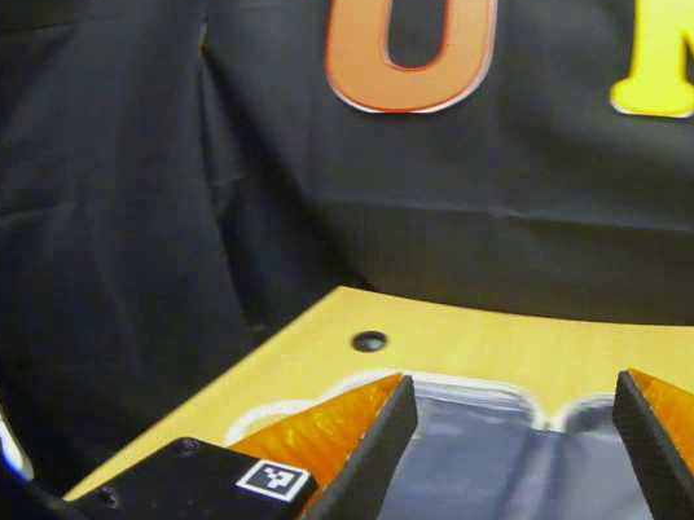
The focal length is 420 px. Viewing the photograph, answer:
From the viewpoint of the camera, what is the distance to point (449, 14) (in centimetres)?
44.9

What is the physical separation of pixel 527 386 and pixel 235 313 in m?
0.538

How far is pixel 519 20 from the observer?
40.0cm

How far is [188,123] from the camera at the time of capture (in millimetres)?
635

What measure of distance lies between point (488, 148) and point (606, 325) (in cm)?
33.1

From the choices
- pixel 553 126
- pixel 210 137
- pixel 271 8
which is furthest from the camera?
pixel 210 137

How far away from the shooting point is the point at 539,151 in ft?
1.479

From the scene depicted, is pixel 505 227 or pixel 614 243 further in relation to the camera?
pixel 505 227

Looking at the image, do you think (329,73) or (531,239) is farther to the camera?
(329,73)

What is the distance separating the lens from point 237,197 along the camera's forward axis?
0.710 metres

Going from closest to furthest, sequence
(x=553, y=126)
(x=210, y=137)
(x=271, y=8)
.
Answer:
1. (x=553, y=126)
2. (x=271, y=8)
3. (x=210, y=137)

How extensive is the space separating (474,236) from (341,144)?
0.840 feet

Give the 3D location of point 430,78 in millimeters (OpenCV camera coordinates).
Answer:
(97, -276, 497)

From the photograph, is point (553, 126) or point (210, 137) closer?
point (553, 126)

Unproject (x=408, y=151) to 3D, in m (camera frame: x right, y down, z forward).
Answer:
(0.081, -0.170, 0.553)

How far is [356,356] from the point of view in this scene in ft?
1.745

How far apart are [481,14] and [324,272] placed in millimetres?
527

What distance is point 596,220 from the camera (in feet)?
1.443

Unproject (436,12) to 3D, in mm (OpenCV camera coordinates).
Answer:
(90, -378, 458)

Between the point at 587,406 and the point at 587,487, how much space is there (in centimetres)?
8.9

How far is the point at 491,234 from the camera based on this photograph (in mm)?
530

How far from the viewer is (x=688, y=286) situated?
40.1 centimetres

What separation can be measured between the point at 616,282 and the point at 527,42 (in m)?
0.387
